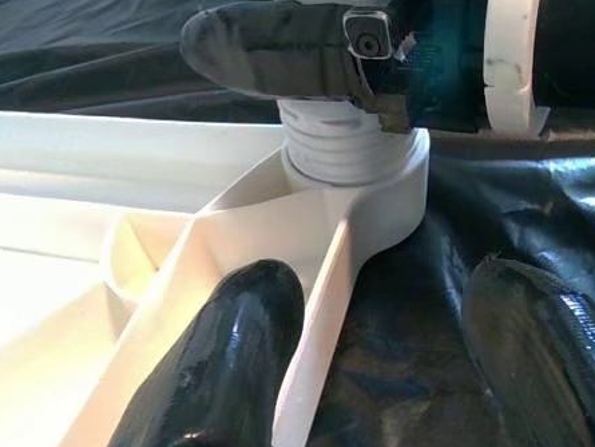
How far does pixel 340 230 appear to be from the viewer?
16.3 cm

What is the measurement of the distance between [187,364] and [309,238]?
0.115 meters

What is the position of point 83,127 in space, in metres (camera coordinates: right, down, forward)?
(-0.085, -0.038, 0.224)

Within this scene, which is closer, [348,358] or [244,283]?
[244,283]

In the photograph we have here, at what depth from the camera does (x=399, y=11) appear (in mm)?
116

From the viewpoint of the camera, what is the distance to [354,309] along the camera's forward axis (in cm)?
18.3

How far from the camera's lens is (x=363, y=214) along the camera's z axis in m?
0.178

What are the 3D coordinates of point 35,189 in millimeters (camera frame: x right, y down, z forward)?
(-113, -15, 242)

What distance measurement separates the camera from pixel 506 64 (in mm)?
114

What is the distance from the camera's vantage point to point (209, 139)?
0.665ft

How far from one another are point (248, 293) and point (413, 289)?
0.110 m

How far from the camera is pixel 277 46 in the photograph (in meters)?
0.133

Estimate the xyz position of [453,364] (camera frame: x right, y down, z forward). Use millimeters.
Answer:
(47, 42, 157)

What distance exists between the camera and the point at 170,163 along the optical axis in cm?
21.6

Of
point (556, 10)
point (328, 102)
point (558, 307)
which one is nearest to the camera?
point (558, 307)

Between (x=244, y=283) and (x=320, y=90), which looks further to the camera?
(x=320, y=90)

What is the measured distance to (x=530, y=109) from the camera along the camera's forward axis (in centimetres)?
11.9

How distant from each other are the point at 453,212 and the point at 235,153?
85mm

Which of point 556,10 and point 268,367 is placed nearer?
point 268,367

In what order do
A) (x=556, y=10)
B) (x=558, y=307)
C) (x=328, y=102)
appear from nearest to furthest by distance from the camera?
(x=558, y=307) < (x=556, y=10) < (x=328, y=102)

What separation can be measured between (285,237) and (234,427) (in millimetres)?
121

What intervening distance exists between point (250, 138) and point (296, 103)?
3.8 centimetres

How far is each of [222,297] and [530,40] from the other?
0.269ft
